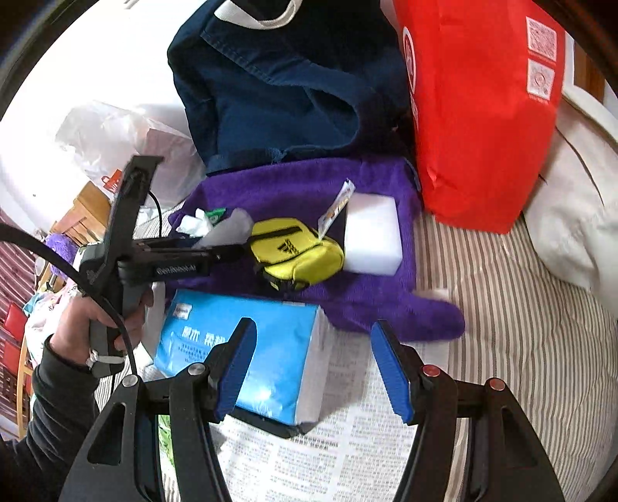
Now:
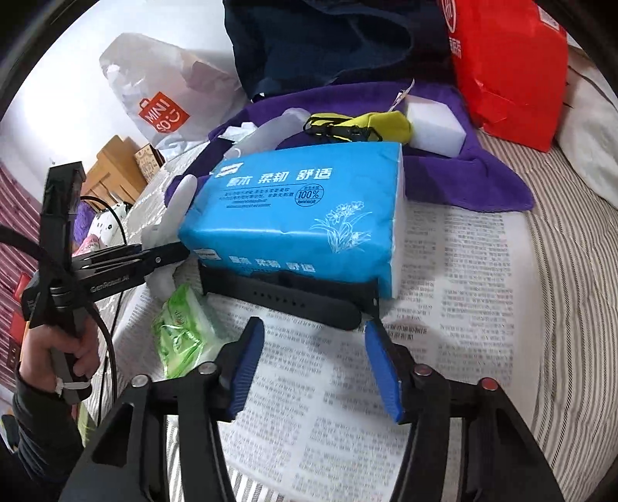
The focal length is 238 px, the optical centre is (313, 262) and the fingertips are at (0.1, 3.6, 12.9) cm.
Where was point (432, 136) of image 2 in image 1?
[366, 259]
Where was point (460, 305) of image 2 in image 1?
[366, 428]
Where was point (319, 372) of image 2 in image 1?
[266, 462]
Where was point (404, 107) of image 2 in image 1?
[342, 225]
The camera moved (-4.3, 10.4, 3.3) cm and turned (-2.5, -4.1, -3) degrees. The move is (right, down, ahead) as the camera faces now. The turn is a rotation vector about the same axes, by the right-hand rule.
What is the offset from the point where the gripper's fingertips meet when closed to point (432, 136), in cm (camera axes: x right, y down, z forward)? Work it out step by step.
In image 1: (366, 259)
Lens distortion: too large to triangulate
Depth by eye ≈ 16.8 cm
Right of the camera ≈ 10.3 cm
Down from the camera ≈ -11.1 cm
Offset = (right, down, depth) - fingertips = (10.3, -11.1, 16.8) - (0.1, 3.6, 12.9) = (10.2, -14.7, 3.9) cm
If I closed now, would that point be between the fingertips? no
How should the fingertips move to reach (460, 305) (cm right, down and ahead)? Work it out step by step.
In image 1: (366, 428)
Lens distortion: too large to triangulate
Depth by eye ≈ 12.4 cm
Right of the camera ≈ 8.9 cm
Down from the camera ≈ 2.6 cm
Offset = (right, down, depth) - fingertips = (8.9, 2.6, 12.4) - (0.1, 3.6, 12.9) = (8.8, -1.0, -0.5) cm
If I closed now, would that point be between the fingertips? no
